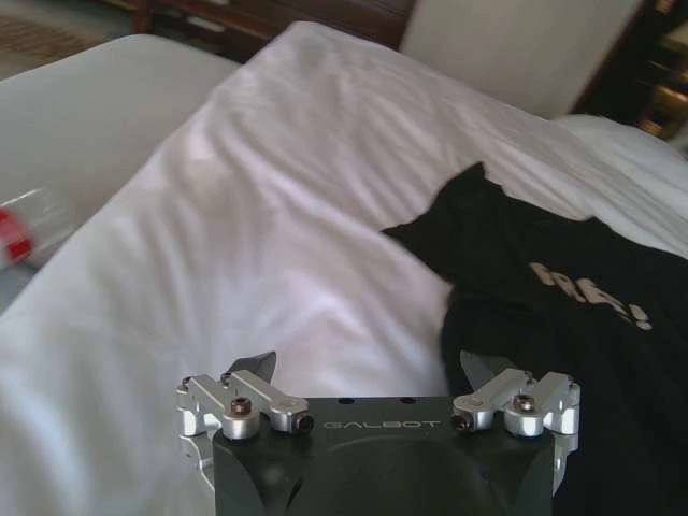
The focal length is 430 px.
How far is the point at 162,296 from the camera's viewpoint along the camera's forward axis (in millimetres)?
289

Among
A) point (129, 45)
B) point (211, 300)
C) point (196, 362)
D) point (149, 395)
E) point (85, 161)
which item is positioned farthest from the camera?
point (129, 45)

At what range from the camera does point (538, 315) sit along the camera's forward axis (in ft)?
1.395

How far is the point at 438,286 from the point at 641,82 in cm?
365.9

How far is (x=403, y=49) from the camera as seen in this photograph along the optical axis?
10.444 feet

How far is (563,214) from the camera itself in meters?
0.734

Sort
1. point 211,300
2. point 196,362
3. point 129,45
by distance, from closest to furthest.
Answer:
1. point 196,362
2. point 211,300
3. point 129,45

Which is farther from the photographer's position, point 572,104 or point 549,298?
point 572,104

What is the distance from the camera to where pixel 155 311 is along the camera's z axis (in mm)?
277

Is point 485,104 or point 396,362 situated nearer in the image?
point 396,362

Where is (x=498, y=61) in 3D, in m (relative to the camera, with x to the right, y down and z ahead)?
(1.185, -1.564, 3.261)

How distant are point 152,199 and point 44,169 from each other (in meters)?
0.439

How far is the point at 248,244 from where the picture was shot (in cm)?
38.9

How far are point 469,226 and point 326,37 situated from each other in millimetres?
1037

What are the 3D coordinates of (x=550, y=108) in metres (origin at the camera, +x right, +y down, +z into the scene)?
(1.689, -1.279, 3.456)

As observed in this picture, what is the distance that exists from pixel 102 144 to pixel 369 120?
49.0 cm

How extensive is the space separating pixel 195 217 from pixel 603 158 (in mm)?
1391

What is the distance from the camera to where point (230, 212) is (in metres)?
0.403

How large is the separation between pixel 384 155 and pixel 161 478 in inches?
22.12

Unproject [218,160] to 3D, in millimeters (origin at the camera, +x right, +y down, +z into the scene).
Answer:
(-142, -116, 475)

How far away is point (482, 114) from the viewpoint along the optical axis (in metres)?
1.117

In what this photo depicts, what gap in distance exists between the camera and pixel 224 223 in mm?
385

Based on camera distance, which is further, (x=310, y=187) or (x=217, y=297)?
(x=310, y=187)
